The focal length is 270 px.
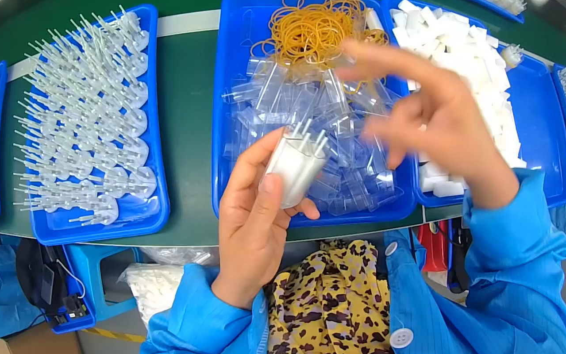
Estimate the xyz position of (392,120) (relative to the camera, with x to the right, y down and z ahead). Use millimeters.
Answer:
(86, -44, 198)

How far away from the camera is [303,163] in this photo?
201 mm

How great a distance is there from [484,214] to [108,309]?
0.98 m

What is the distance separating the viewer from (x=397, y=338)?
17.8cm

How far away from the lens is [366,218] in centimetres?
32.3

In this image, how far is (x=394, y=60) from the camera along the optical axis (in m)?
0.14

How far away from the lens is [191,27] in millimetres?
342

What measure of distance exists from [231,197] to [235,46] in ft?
0.71

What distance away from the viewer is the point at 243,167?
0.723 feet

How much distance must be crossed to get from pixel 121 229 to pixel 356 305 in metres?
0.29

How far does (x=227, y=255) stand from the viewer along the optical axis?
0.22 metres

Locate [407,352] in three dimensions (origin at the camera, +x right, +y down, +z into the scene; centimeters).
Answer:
(9.3, 13.5, 15.9)

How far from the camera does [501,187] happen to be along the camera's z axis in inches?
6.61

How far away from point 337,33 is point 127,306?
1048mm

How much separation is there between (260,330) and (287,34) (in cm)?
34.4

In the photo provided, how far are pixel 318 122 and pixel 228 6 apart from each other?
0.699 ft

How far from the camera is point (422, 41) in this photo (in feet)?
1.07

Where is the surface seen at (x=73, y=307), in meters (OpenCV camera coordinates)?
(-0.626, 0.397, 0.563)

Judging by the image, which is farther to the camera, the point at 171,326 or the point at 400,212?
the point at 400,212
